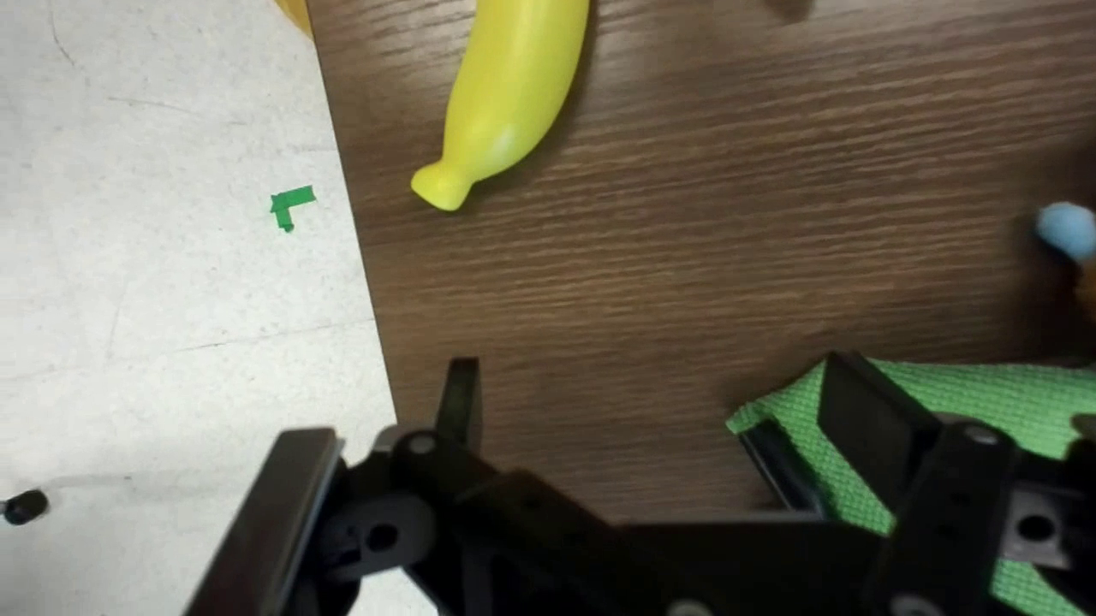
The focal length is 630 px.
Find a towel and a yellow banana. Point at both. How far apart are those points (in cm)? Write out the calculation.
Towel: at (1009, 398), depth ≈ 16.6 cm
Yellow banana: at (515, 85), depth ≈ 17.4 cm
Offset across the image ≈ 15.6 cm
Depth offset = 17.4 − 16.6 = 0.8 cm
Straight-line distance = √(offset across the image² + depth offset²) = √(15.6² + 0.8²) = 15.6 cm
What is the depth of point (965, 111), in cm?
17.4
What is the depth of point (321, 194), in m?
0.944
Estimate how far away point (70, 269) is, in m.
1.054
